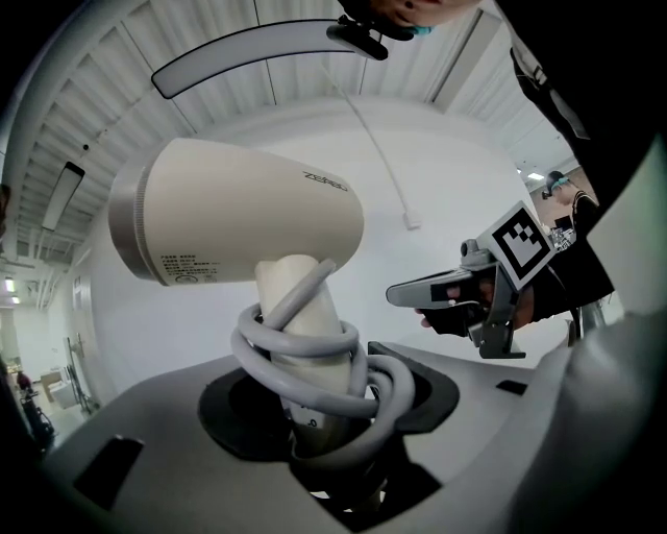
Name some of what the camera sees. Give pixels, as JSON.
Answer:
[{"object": "grey cord", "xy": [314, 360]}]

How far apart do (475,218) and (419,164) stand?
0.474 metres

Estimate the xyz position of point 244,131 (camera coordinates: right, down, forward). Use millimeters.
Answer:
(-565, -876, 745)

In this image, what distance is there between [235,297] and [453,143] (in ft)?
5.627

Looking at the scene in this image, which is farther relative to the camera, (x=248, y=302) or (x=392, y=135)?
(x=392, y=135)

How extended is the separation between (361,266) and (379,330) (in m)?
0.298

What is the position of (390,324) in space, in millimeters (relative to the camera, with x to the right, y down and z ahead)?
(261, 257, 661)

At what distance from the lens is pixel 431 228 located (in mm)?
711

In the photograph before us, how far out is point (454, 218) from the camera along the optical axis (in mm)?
727

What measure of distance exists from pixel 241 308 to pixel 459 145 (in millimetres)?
1758

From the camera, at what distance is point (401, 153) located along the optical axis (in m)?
0.757

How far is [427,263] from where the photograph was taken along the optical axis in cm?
69.3

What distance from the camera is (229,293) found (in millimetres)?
654

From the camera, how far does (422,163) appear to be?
0.757m

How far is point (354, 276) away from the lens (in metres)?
0.680

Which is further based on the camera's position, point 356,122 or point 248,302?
point 356,122

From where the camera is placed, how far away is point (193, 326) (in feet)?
2.049
